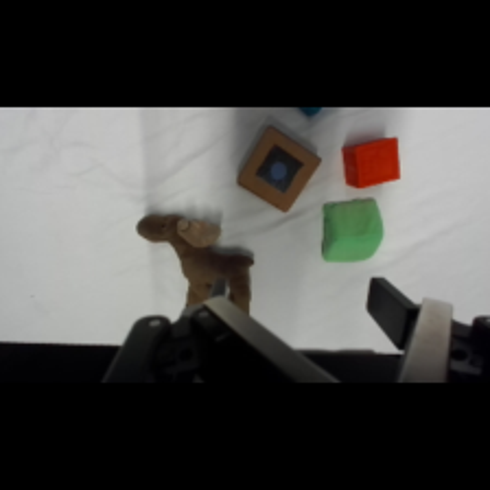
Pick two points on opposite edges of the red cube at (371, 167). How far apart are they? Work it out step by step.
Real span ≈ 5.8 cm
Edge pixels: (369, 141), (373, 185)
Apparent span = sqrt((373 - 369)^2 + (185 - 141)^2) = 44 px
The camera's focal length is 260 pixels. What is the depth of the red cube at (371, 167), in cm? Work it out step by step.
Distance = focal length * real span / apparent span = 260 * 5.8 / 44 = 34.3 cm
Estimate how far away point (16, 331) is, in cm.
51.3
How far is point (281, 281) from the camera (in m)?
0.473
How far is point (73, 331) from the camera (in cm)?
51.2
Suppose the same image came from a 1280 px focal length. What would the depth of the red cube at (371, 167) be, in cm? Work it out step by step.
Distance = focal length * real span / apparent span = 1280 * 5.8 / 44 = 168.7 cm
